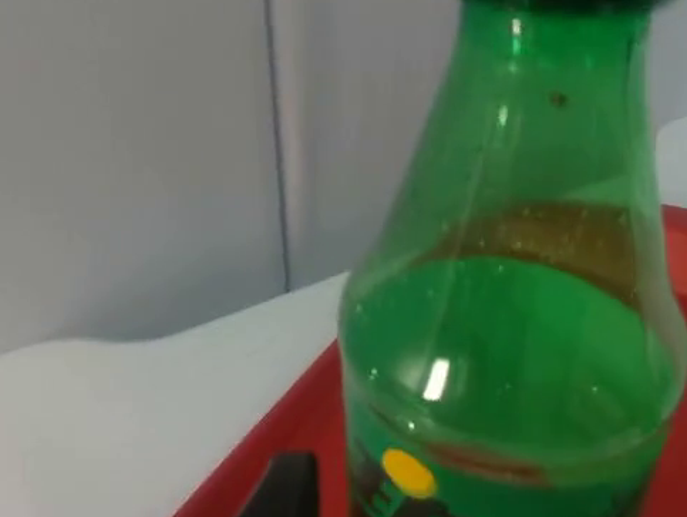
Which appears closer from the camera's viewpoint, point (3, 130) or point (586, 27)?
point (586, 27)

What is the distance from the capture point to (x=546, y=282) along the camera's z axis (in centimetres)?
14.1

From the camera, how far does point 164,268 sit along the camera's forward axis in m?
0.430

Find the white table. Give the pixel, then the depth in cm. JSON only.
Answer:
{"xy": [68, 439], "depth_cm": 36.3}

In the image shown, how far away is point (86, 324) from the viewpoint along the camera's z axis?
422mm

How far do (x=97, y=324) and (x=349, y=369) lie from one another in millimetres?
295

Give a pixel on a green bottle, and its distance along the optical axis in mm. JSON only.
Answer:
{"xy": [515, 339], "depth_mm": 139}

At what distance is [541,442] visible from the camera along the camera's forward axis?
0.140 metres

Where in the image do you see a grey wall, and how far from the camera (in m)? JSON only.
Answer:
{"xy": [68, 124], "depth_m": 0.364}

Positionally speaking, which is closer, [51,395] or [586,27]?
[586,27]

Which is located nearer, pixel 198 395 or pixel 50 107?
pixel 50 107

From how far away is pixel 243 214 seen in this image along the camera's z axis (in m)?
0.441

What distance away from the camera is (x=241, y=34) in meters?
0.387

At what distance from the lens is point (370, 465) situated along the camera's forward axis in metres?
0.155

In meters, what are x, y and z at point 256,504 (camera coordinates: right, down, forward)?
(-0.010, 0.027, 0.097)

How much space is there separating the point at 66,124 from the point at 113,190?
39 mm

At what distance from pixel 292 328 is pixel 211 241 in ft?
0.203

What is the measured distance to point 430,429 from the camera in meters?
0.142

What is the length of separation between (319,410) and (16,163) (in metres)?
0.162

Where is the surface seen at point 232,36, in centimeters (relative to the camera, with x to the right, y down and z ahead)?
(-4.9, -9.7, 38.5)
